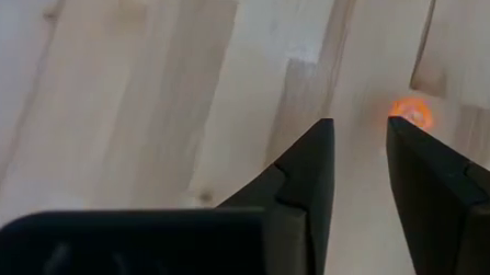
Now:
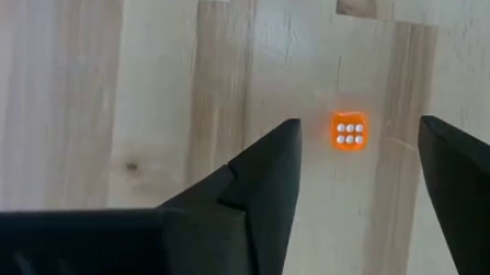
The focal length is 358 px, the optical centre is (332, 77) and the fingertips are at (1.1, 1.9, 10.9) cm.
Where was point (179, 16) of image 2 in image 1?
[270, 70]
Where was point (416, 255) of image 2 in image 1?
out of view
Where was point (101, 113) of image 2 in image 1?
[189, 145]
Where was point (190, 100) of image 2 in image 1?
[267, 142]
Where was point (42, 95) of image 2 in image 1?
[143, 122]
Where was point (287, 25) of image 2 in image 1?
[364, 91]
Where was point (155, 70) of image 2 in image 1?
[241, 113]
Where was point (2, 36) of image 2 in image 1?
[121, 69]
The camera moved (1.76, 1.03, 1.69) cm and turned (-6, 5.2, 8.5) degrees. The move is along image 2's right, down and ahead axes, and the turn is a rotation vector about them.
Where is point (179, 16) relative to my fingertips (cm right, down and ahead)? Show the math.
Match in image 1: (270, 70)
Lens distortion: small
Corrected for the turn = (270, 70) rotated by (6, -5.2, -8.5) degrees = (232, 44)
Shift in x = 232 - 179 = 53 px
Pixels from centre = 232 - 332 = -100 px
Depth = (focal length * move right - pixels from centre * move ahead) / shift = (358 * 1.76 - (-100) * 1.69) / 53 = (630.08 - (-169)) / 53 = 799.08 / 53 = 15.1 cm
Right of the camera = (x - centre x) * depth / focal length = (179 - 332) * 15.1 / 358 = -6.5 cm
Down from the camera = (y - centre y) * depth / focal length = (16 - 77) * 15.1 / 358 = -2.6 cm
Offset = (right, down, depth) - fingertips = (-6.5, -2.6, 15.1) - (1.1, 1.9, 10.9) = (-7.6, -4.5, 4.2) cm
Would the fingertips close on that exact spot? no
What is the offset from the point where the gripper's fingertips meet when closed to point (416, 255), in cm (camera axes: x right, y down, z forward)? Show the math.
Match in image 1: out of view, so can't triangulate
Depth by eye ~ 15.3 cm
Right of the camera = (x - centre x) * depth / focal length = (416 - 332) * 15.3 / 358 = 3.6 cm
Down from the camera = (y - centre y) * depth / focal length = (255 - 77) * 15.3 / 358 = 7.6 cm
Offset = (right, down, depth) - fingertips = (3.6, 7.6, 15.3) - (1.1, 1.9, 10.9) = (2.5, 5.7, 4.4) cm
Would the fingertips close on that exact spot? no
